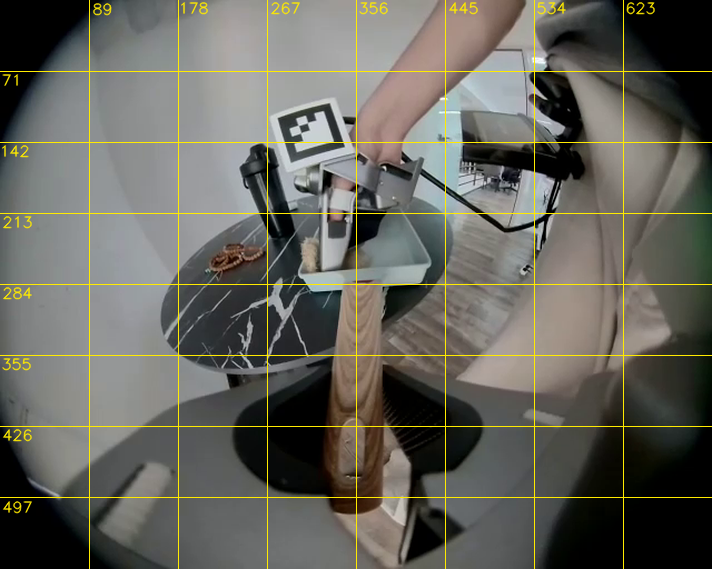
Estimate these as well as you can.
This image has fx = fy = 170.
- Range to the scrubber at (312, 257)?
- 20.8 cm
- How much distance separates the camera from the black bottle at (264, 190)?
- 31.2 cm
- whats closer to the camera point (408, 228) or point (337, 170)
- Point (337, 170)
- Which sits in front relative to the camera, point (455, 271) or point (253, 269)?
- Point (253, 269)
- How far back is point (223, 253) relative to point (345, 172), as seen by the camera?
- 20.6 cm
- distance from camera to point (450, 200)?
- 203.3 cm
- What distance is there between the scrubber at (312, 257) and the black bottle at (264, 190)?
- 24.6 cm
